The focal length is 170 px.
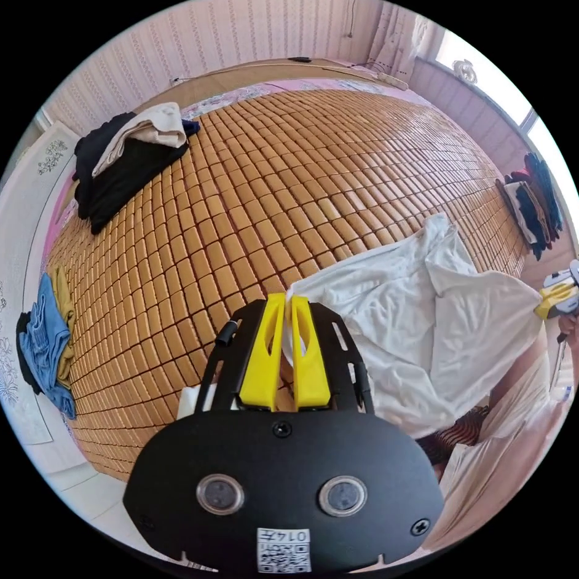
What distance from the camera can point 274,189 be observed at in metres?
0.23

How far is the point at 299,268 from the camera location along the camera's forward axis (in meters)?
0.20

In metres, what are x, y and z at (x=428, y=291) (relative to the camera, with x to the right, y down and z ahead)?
(0.203, 0.001, 0.205)

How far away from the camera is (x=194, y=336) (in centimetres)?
18.7

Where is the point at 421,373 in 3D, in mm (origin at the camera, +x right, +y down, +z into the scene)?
(178, 111, 175)

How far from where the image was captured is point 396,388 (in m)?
0.17

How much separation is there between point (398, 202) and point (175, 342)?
388mm

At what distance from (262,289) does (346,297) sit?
0.10 metres

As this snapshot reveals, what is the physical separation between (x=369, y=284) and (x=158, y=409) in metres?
0.34

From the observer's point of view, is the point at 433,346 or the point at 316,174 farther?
the point at 316,174

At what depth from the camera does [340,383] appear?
0.210 ft

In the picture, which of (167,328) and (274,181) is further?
(274,181)

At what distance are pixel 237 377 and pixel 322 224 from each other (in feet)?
0.69

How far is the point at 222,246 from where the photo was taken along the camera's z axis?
21.3cm

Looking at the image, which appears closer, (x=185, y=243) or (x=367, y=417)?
(x=367, y=417)

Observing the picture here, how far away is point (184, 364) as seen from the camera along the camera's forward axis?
0.592 ft

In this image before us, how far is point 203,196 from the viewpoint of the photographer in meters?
0.23

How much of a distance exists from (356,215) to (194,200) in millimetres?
244

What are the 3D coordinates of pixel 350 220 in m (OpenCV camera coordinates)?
(0.085, -0.096, 0.222)

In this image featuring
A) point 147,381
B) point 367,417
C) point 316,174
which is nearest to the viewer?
point 367,417

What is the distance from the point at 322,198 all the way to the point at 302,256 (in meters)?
0.10

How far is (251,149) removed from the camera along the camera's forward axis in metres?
0.26

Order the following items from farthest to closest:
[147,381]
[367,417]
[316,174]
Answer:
1. [316,174]
2. [147,381]
3. [367,417]
